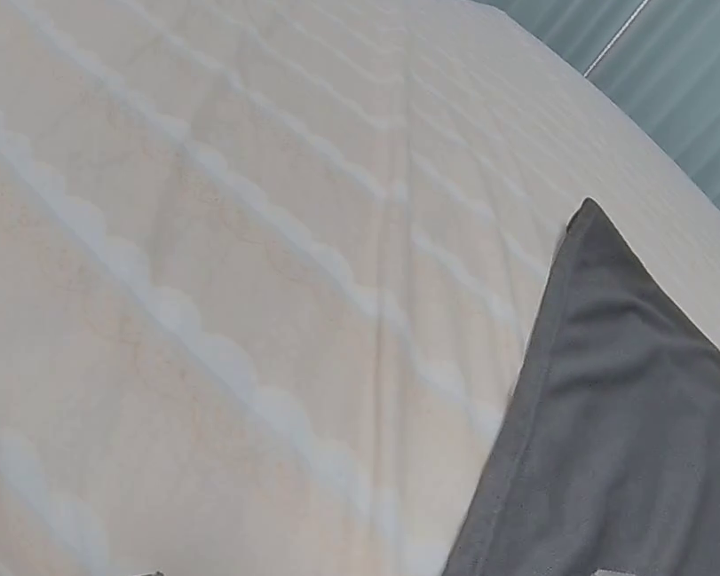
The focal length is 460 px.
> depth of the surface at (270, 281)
19.6 cm
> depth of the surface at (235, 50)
31.8 cm
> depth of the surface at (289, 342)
18.1 cm
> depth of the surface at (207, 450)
14.1 cm
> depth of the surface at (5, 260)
14.7 cm
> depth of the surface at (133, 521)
11.9 cm
